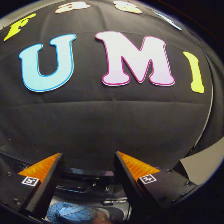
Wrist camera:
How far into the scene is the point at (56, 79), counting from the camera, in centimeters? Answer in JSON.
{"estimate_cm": 37.2}
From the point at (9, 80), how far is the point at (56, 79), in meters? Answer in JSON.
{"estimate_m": 0.323}
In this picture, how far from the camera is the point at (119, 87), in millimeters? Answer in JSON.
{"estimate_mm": 414}
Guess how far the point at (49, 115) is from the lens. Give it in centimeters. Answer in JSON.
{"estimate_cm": 40.8}
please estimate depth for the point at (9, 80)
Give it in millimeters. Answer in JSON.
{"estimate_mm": 324}
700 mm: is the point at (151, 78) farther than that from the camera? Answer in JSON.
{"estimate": false}
